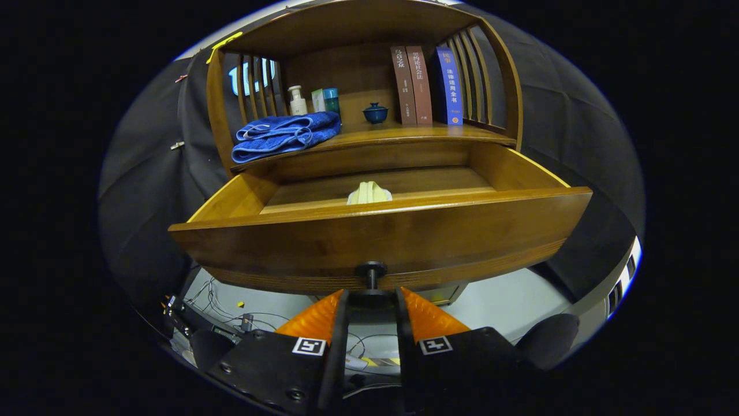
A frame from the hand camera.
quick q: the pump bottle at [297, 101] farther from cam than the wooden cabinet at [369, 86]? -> No
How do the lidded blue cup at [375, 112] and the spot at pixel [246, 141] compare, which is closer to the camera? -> spot at pixel [246, 141]
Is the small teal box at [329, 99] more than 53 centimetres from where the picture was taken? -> No
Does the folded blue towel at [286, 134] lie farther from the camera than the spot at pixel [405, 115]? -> No
